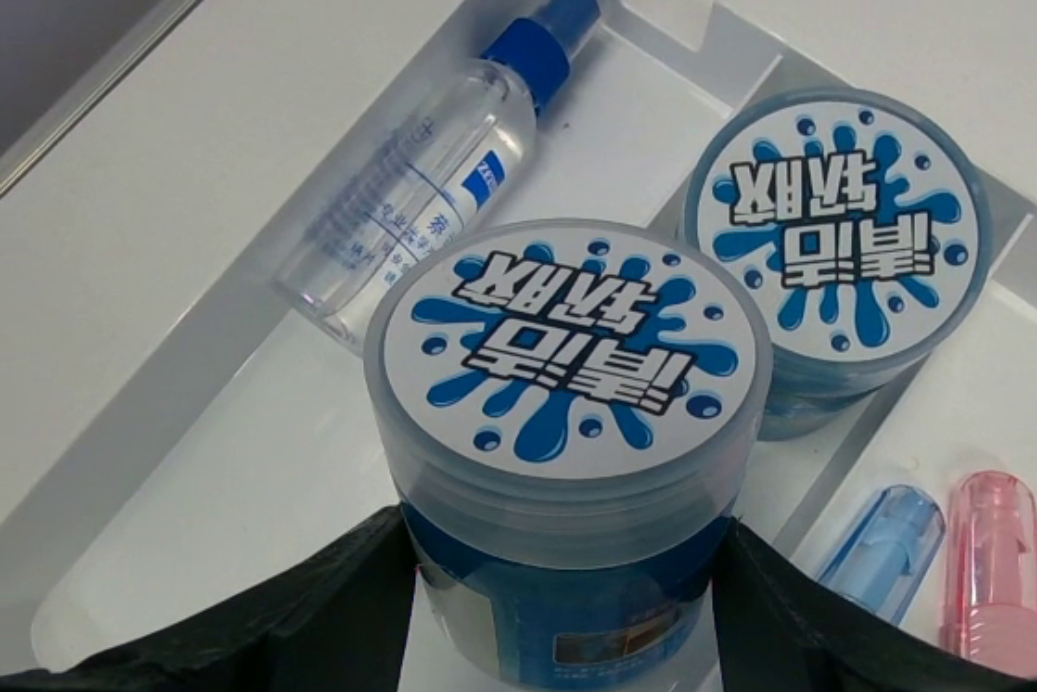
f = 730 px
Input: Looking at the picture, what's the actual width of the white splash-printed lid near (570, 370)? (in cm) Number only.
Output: 5.6
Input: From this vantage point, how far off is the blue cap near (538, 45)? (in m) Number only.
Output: 0.207
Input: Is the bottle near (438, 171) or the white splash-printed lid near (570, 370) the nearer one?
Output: white splash-printed lid
